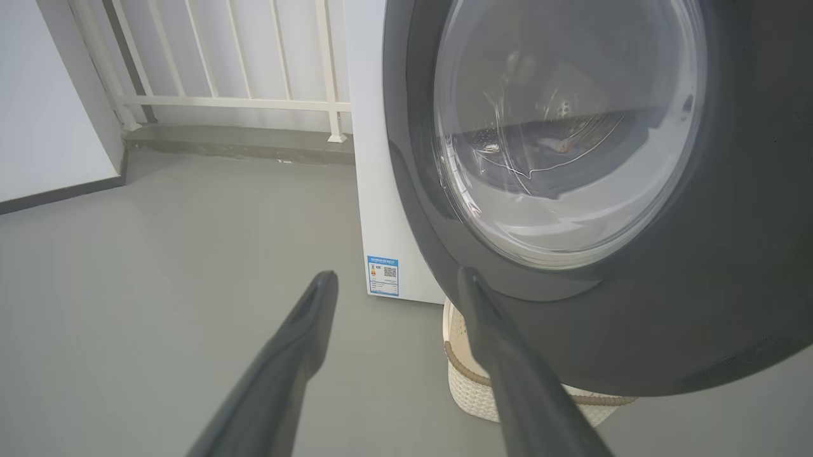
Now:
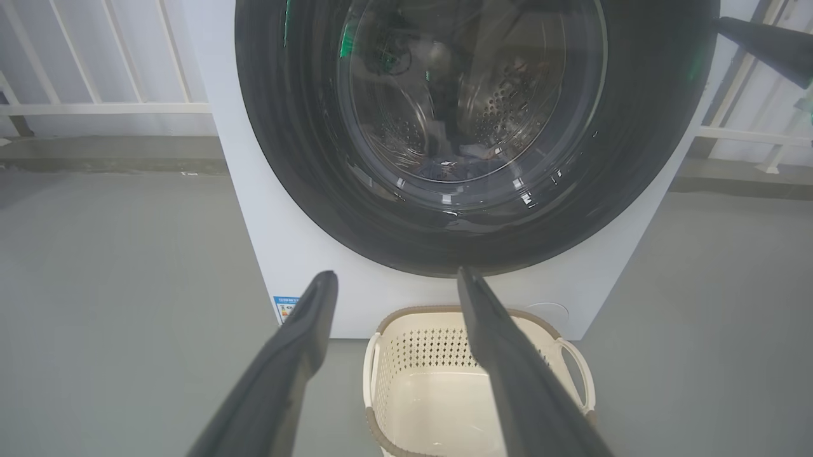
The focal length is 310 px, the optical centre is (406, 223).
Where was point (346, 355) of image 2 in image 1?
[420, 315]
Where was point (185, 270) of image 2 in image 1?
[285, 237]
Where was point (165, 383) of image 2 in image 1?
[276, 318]
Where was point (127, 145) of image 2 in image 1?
[233, 134]
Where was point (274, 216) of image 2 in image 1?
[381, 187]
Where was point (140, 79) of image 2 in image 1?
[252, 78]
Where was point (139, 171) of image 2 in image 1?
[241, 157]
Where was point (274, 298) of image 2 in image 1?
[368, 258]
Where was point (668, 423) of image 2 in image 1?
[721, 408]
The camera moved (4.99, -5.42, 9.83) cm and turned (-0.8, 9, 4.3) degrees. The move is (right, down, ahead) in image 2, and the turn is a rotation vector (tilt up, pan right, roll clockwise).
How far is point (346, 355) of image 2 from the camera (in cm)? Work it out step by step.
Match in image 1: (420, 315)
Lens distortion: small
Corrected for the turn = (420, 315) rotated by (0.8, -9, -4.3) degrees = (378, 311)
Shift in y = 311 - 355 = -44 px
Pixels from centre = 311 - 223 = 88 px
Depth = (focal length * move down - pixels from centre * move ahead) / shift = (310 * (-5.42) - 88 * 9.83) / (-44) = (-1680.2 - 865.04) / (-44) = -2545.24 / (-44) = 57.8 cm
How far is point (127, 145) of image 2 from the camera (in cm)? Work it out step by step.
Match in image 1: (233, 134)
Lens distortion: too large to triangulate
Estimated depth ≈ 115.4 cm
